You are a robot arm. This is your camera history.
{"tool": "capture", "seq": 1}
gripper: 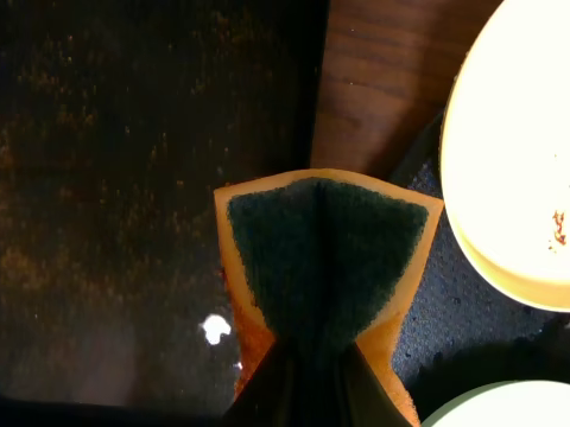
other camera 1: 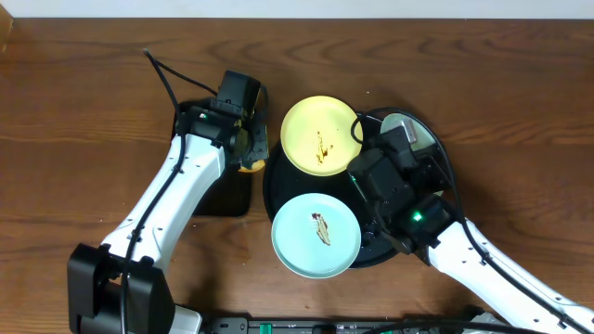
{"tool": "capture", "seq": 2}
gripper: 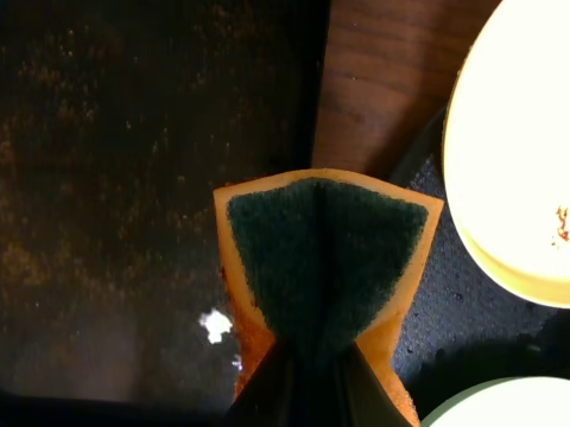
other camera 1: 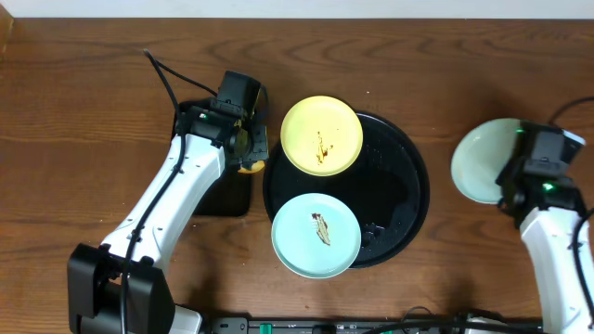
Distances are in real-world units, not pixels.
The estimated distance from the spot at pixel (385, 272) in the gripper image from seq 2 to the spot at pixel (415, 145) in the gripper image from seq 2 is 14.0 cm.
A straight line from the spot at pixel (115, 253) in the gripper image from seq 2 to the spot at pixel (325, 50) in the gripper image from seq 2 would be 15.6 cm long.
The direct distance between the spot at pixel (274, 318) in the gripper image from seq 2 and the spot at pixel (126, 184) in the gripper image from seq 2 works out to 15.4 cm.
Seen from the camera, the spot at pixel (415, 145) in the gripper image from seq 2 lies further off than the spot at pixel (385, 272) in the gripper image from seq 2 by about 12.1 cm.
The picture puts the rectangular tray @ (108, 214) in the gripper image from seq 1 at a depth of 21.2 cm.
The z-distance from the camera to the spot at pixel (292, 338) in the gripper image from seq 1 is 8.2 cm.
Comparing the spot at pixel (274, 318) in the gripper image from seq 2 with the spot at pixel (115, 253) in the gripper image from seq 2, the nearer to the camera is the spot at pixel (274, 318) in the gripper image from seq 2.
